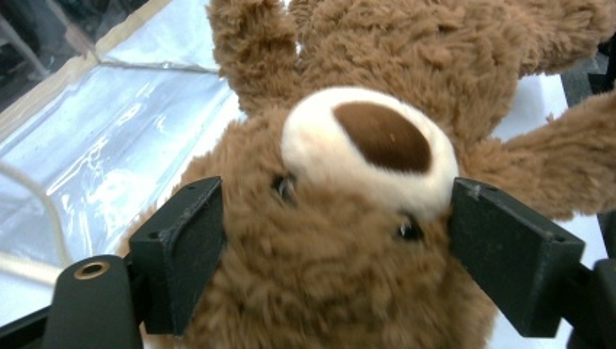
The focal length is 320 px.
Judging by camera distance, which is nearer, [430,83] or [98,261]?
[98,261]

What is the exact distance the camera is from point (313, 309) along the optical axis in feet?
0.272

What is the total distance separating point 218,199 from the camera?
0.293 ft

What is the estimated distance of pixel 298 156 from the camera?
0.093 meters

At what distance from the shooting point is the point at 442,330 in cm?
8.6

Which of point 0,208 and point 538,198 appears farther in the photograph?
point 0,208

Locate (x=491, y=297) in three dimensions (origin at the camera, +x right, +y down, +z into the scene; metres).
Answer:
(0.045, 0.030, 0.077)

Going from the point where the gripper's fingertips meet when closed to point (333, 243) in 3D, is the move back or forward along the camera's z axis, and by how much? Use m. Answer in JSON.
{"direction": "back", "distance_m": 0.028}

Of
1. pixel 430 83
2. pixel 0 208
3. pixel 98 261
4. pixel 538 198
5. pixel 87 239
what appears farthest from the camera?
pixel 0 208

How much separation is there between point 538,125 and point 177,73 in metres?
0.353

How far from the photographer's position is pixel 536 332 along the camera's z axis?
67mm

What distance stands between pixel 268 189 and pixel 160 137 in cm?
23.7

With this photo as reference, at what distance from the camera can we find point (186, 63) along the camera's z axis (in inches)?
14.02

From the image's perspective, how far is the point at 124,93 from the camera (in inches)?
13.41

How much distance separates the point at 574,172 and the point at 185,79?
1.127ft

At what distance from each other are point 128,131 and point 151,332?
285 millimetres

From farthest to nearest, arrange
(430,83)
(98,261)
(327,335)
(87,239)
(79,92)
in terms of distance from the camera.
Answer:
(79,92) → (87,239) → (430,83) → (327,335) → (98,261)

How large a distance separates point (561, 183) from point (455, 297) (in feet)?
0.186

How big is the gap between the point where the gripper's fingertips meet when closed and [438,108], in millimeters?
68

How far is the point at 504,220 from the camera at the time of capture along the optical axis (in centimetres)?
7.5

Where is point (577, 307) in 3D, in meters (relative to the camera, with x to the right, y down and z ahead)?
(0.053, 0.026, 0.061)

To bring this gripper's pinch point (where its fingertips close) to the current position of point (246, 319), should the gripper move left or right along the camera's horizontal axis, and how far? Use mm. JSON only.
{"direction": "left", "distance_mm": 26}

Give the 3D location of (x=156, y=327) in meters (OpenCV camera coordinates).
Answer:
(-0.032, 0.032, 0.066)

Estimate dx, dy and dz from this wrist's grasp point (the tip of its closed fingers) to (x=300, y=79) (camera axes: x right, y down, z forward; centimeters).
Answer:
(-1.4, -5.9, 5.6)

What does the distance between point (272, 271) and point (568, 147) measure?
0.107m

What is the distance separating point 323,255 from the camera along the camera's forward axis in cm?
8.4
